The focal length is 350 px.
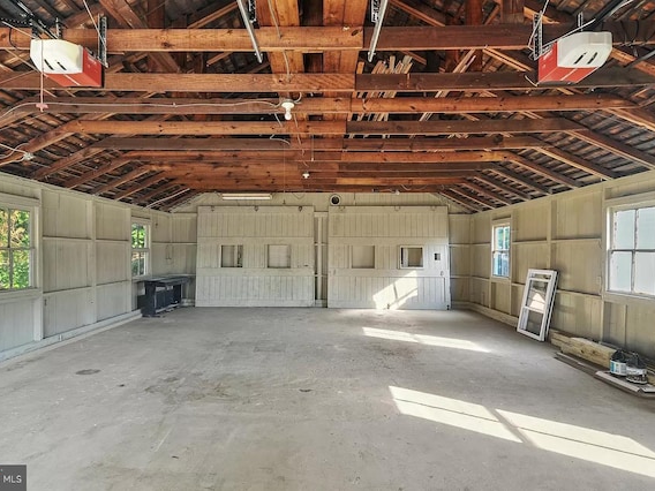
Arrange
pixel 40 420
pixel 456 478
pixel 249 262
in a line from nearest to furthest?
pixel 456 478 → pixel 40 420 → pixel 249 262

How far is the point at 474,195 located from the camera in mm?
9438

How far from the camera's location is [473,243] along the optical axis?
10.5 metres

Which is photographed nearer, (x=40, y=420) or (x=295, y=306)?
(x=40, y=420)

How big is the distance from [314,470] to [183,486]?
908 millimetres

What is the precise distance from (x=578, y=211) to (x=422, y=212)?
4325mm

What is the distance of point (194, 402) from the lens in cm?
373

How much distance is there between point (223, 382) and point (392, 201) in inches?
298

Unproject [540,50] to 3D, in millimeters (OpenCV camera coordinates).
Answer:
(1554, -1431, 2649)

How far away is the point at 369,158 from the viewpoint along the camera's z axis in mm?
6553

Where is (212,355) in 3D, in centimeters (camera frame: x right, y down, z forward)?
(-179, 172, 548)

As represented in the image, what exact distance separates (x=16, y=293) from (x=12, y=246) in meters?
0.72

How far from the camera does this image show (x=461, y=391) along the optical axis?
422 centimetres

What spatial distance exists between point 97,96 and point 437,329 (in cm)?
718

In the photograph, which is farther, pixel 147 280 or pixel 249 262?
pixel 249 262

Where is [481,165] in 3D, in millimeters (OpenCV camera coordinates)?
(3043, -1590, 7137)

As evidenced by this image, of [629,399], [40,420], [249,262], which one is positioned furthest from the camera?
[249,262]

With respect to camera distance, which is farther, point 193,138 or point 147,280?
point 147,280

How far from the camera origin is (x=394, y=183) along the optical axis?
9.04 m

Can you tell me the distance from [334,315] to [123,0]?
7.74 metres

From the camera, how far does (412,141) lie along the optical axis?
5.84 meters

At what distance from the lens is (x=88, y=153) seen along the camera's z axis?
218 inches

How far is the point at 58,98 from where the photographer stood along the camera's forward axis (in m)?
3.86
